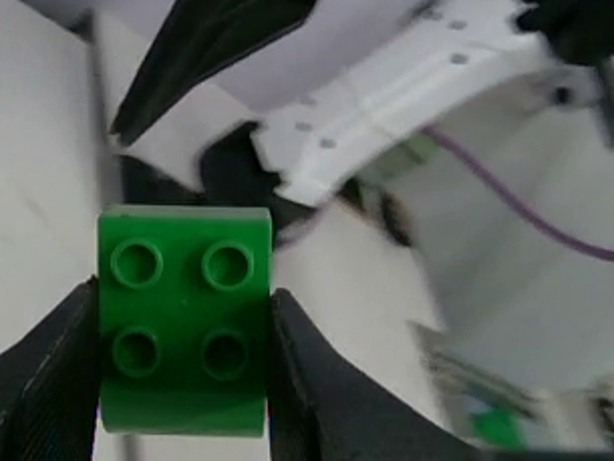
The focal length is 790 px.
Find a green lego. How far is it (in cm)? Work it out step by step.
Position in the image: (184, 272)
Edge pixels: (180, 434), (186, 209)
Size in pixels = √((186 - 180)² + (434 - 209)²) = 225 px
Actual size ≈ 4.3 cm
Depth = focal length · actual size / size in pixels = 790 · 4.3 / 225 = 15.1 cm
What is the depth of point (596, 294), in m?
1.67
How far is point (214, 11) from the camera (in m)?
0.20
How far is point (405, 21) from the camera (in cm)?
90.4
